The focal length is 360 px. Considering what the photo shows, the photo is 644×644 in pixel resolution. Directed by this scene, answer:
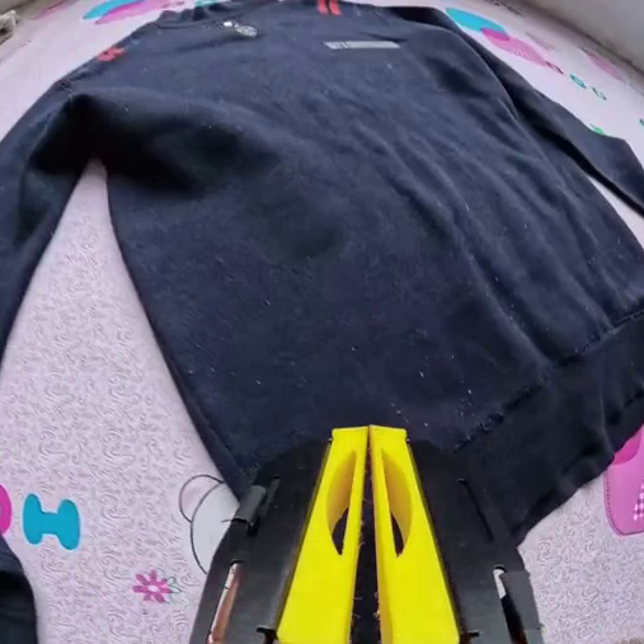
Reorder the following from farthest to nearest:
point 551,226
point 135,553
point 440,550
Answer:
point 551,226, point 135,553, point 440,550

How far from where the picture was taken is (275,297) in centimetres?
24.8

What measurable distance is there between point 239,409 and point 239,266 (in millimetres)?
102

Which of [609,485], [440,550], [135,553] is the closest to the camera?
[440,550]

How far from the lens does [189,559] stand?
0.577ft

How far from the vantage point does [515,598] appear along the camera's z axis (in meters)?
0.051

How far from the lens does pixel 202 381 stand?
0.221 m

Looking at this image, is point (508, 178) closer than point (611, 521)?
No

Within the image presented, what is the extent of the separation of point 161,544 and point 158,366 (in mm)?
114

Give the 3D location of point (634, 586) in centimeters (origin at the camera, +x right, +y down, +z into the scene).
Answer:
(29.1, 21.7, 18.0)

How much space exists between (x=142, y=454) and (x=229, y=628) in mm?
181

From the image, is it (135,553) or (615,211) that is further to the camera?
(615,211)

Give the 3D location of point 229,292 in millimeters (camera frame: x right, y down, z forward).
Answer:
(-63, -22, 248)

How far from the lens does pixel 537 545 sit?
0.638 feet

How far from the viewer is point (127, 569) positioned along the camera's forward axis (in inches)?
6.70

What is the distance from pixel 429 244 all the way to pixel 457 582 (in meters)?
0.257

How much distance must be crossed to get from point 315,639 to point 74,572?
225 mm

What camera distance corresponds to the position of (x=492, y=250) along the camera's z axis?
285mm

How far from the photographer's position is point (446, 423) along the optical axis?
22.1 centimetres

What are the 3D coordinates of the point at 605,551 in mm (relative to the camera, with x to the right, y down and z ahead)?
(241, 175, 194)

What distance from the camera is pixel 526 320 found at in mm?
261

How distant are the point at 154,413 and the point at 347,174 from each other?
0.779 ft

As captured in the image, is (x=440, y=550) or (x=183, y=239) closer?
(x=440, y=550)
